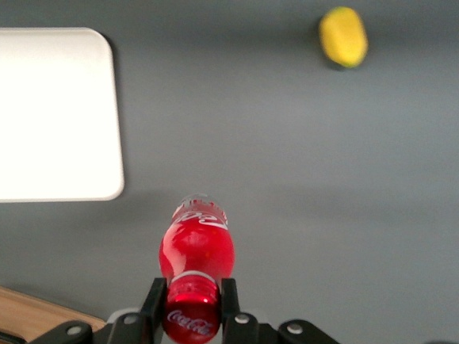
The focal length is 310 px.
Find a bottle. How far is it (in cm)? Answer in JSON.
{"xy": [197, 255], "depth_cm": 16.8}
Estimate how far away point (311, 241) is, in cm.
56.5
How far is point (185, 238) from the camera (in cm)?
17.7
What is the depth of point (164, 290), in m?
0.142
